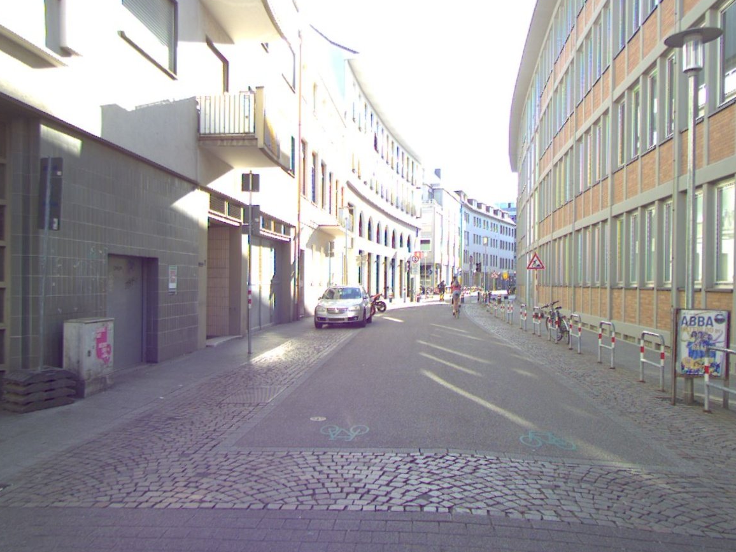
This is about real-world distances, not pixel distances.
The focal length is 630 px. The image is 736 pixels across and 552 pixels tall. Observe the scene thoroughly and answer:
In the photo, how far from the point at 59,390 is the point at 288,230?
53.5ft

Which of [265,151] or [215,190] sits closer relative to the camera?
[265,151]

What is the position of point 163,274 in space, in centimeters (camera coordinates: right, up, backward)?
(-390, 2, -1177)

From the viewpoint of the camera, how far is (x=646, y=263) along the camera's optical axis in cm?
1644

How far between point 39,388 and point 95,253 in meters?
2.46

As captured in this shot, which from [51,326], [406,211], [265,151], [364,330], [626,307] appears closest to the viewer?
[51,326]

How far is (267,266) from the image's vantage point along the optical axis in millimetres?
21436

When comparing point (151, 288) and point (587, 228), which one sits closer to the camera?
point (151, 288)

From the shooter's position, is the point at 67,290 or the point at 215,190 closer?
the point at 67,290

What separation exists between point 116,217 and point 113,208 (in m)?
0.17

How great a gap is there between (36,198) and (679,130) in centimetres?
1257

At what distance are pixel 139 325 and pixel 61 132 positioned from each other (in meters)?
4.11

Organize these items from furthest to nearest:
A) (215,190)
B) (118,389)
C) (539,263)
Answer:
(539,263)
(215,190)
(118,389)

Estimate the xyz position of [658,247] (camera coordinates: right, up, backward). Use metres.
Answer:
(6.73, 0.63, -15.31)

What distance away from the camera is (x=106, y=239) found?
9571 millimetres

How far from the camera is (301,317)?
82.1 ft

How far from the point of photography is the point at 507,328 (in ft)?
69.6

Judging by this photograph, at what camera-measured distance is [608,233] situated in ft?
66.3

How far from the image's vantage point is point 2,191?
302 inches

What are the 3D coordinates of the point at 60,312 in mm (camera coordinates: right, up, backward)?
(-4179, -484, -8268)

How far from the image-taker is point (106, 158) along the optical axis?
9.56m

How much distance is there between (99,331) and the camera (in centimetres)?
849

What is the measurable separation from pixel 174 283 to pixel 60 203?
4099 millimetres
